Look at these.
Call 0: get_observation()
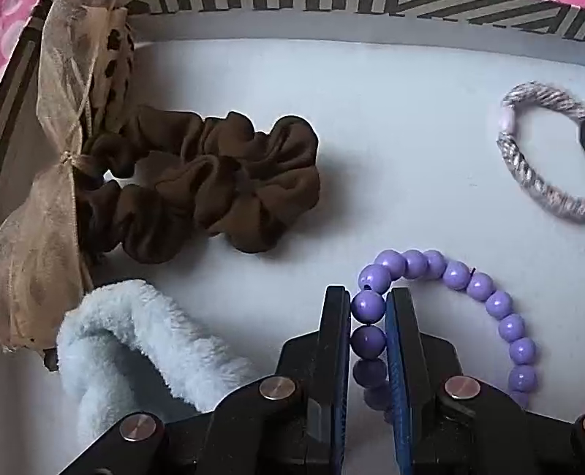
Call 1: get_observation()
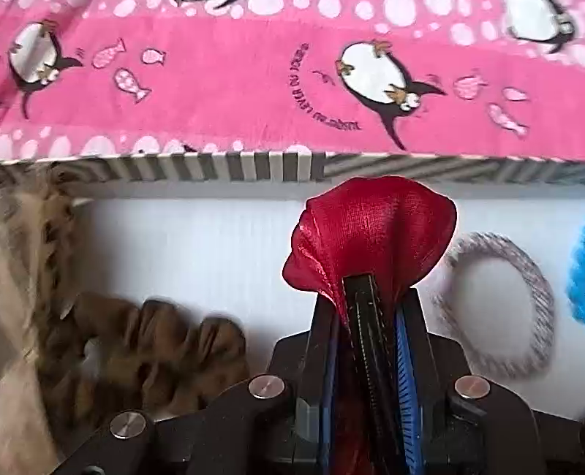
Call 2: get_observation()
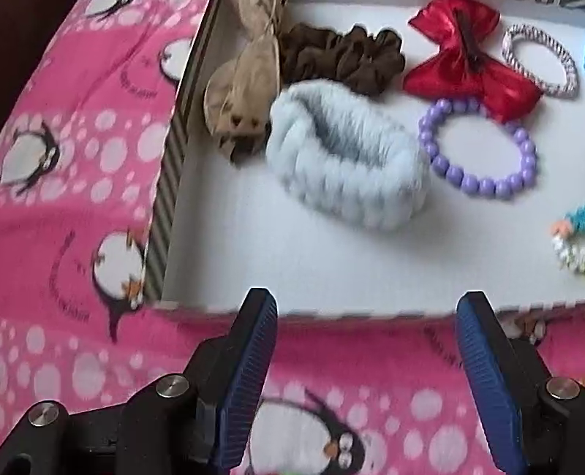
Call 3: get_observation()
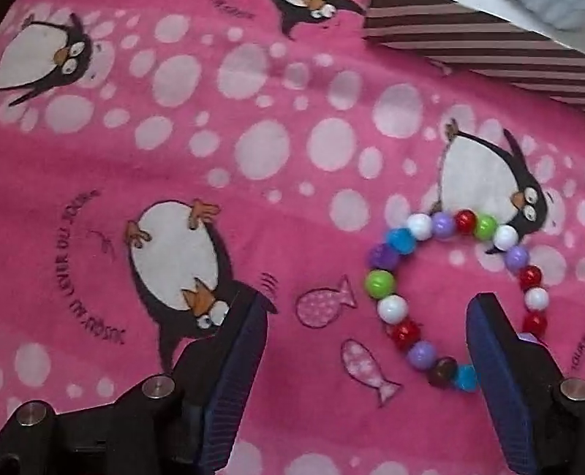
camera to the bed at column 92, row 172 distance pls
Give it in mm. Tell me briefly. Looks like 148 mm.
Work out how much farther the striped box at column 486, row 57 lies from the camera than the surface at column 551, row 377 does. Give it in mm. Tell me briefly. Just about 85 mm.
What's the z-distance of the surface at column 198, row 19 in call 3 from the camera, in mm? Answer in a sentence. It's roughly 169 mm from the lens.
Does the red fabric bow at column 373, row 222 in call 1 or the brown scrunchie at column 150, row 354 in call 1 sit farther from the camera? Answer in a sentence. The brown scrunchie is the farther one.
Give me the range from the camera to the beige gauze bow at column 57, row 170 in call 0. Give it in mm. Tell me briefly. About 124 mm from the camera.
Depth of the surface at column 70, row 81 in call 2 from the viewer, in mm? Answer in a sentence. The depth is 272 mm.
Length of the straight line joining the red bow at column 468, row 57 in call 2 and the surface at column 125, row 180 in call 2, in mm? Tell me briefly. About 212 mm.
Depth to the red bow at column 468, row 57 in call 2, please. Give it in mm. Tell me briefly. Depth: 234 mm.
